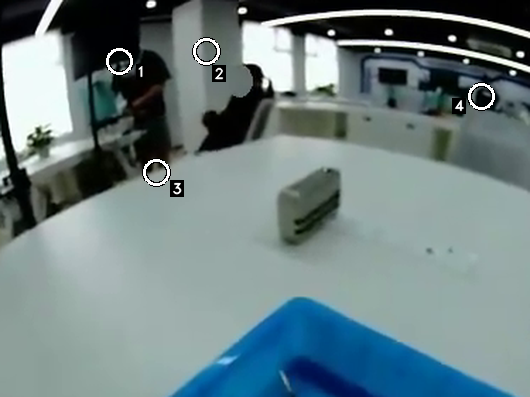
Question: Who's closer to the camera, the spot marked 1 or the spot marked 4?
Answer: the spot marked 1

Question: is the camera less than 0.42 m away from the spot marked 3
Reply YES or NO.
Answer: NO

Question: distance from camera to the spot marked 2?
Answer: 3.414 m

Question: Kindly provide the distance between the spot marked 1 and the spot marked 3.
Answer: 1.095 m

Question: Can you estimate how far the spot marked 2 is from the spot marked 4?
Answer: 4.025 m

